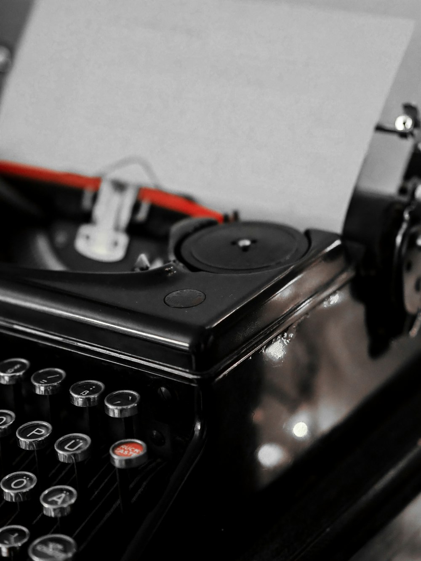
Q1. Edge to edge, how wide is the round keycap seen at (x=58, y=500)?
A1. The round keycap seen at (x=58, y=500): about 0.5 inches.

Q2. Edge to edge, how wide is the key with letter ü seen at (x=75, y=456)?
A2. The key with letter ü seen at (x=75, y=456): about 0.5 inches.

Q3. Edge to edge, how wide is the typewriter key seen at (x=125, y=462)?
A3. The typewriter key seen at (x=125, y=462): about 0.5 inches.

Q4. Estimate depth: the key with letter ü seen at (x=75, y=456).
A4. It's 16.3 inches away.

Q5. So how far away from us is the typewriter key seen at (x=125, y=462) in this picture?
A5. That's 15.8 inches.

